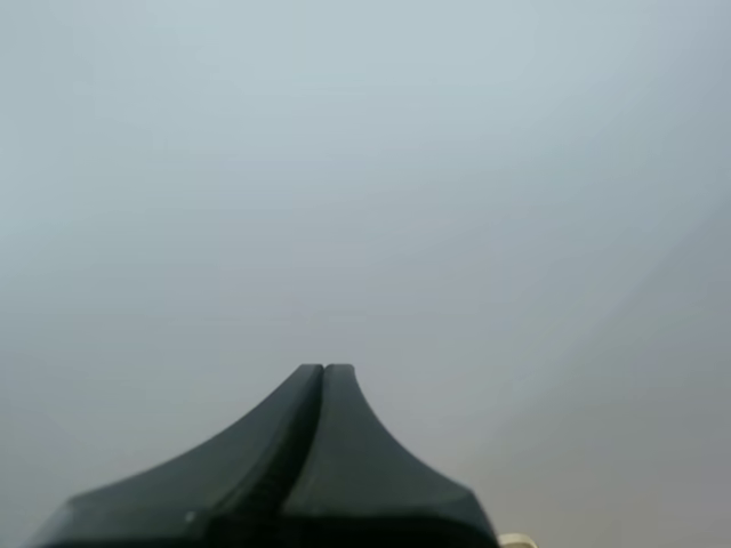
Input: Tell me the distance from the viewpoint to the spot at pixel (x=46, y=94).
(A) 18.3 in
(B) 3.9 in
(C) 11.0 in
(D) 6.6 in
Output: (A)
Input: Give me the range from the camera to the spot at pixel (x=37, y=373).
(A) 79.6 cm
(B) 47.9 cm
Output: (B)
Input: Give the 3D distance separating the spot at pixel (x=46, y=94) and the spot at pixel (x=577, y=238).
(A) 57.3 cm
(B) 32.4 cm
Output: (A)
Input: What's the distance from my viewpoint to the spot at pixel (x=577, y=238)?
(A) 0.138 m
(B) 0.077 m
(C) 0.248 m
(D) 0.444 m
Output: (D)
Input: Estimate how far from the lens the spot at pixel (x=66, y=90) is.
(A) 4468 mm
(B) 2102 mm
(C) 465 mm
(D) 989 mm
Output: (C)
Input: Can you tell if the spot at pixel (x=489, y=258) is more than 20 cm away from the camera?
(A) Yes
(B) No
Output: (A)
